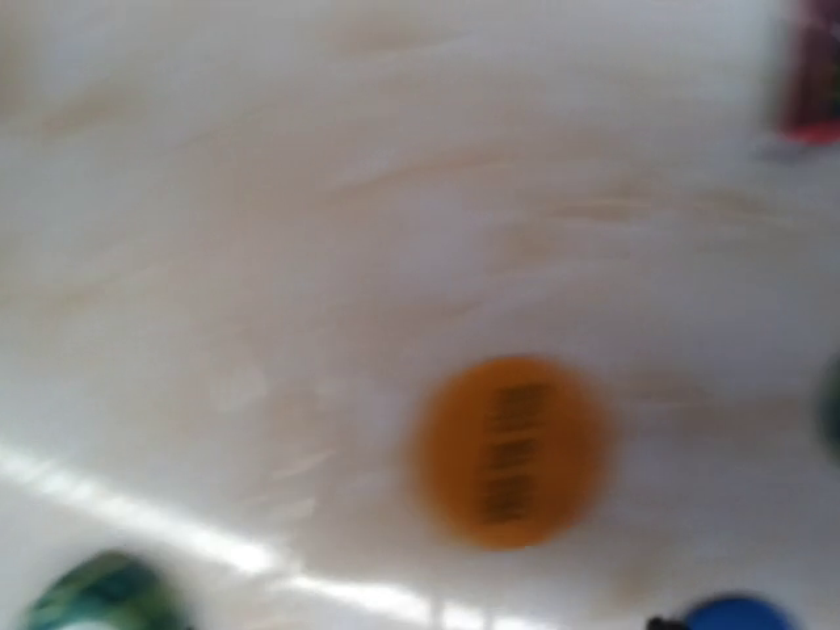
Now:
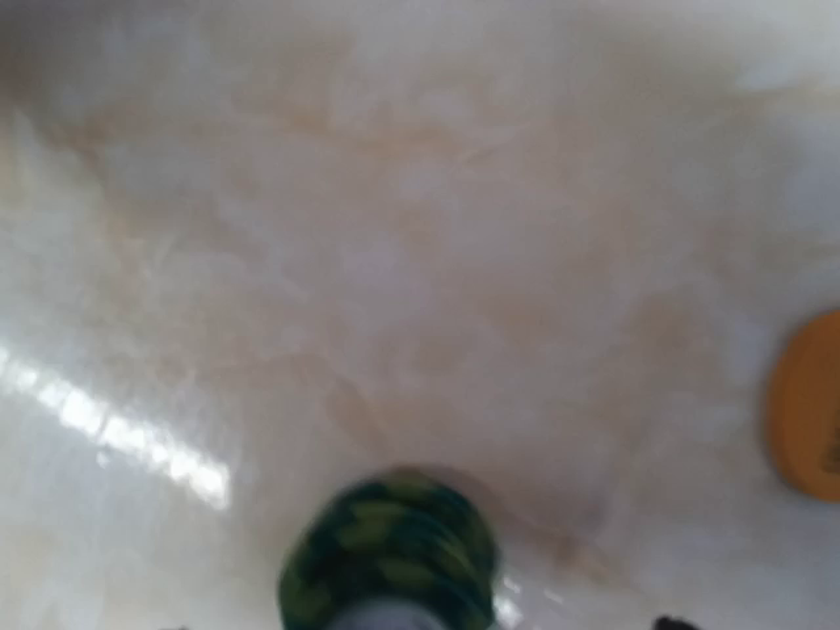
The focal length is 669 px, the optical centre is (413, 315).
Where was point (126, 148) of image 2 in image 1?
out of view
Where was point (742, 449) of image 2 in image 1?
[423, 502]
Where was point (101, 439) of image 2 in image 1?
out of view
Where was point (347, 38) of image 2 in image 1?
[39, 220]
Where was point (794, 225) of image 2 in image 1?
[437, 289]
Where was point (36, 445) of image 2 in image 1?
out of view
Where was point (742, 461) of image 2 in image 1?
[425, 513]
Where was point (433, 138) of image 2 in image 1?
[107, 284]
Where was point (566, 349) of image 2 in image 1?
[236, 435]
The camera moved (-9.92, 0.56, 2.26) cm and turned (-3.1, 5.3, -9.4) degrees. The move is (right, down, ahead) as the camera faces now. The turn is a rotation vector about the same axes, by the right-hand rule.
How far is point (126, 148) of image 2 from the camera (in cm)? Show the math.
Same point in image 1: out of view, so can't triangulate
Estimated depth ≈ 13.5 cm
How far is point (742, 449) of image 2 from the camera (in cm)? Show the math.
Same point in image 1: (423, 502)
Lens distortion: too large to triangulate
Estimated depth ≈ 14.9 cm
